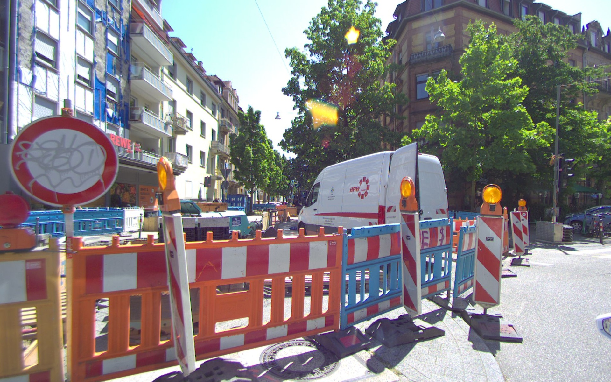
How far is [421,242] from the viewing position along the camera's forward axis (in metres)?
3.52

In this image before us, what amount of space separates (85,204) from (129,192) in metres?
0.27

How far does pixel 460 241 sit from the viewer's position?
14.7 ft

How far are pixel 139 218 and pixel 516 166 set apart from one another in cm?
1605

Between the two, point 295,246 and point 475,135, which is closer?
point 295,246

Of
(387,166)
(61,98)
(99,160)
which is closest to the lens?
(99,160)

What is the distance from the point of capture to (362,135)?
2115 centimetres

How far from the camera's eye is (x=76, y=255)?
8.85 m

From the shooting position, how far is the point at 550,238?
500 inches

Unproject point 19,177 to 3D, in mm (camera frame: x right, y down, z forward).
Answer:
(-11727, -629, 12762)

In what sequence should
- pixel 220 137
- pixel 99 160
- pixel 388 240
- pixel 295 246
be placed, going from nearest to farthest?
pixel 99 160 → pixel 388 240 → pixel 295 246 → pixel 220 137

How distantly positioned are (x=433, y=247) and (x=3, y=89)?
16.3m

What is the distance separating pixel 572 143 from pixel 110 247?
25.0 meters

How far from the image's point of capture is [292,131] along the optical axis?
24255 mm

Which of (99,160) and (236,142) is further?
(236,142)

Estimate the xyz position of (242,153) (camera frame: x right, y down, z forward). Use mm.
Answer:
(-7442, -4314, 35438)

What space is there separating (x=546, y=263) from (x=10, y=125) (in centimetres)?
1875

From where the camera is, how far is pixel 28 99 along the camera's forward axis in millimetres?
13256

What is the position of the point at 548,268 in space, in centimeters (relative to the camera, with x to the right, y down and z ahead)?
(543, 163, 708)

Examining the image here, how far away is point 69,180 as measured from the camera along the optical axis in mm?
2087

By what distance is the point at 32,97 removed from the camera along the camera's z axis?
1355 cm

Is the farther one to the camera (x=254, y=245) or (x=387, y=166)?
(x=254, y=245)

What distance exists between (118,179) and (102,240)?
11.7 meters
